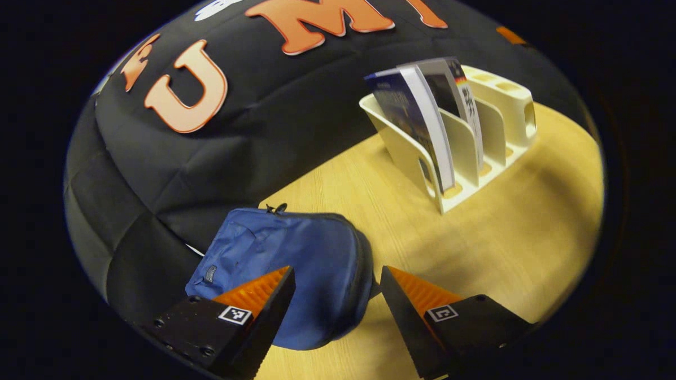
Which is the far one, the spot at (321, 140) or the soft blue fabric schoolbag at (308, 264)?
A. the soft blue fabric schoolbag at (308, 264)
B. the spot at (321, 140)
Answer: B
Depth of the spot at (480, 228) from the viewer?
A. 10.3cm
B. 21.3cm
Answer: B
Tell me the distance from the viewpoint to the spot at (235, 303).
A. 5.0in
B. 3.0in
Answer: B
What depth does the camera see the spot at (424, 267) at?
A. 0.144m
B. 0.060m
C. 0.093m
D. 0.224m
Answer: D
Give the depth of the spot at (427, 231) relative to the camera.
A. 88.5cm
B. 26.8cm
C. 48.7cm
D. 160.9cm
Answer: B
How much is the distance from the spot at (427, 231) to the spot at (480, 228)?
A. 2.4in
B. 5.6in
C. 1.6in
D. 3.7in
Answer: D
